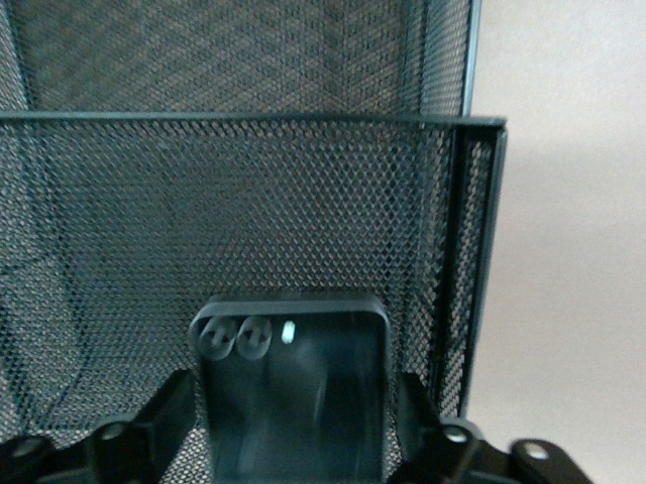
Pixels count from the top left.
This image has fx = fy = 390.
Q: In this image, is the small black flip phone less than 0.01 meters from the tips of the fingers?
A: No.
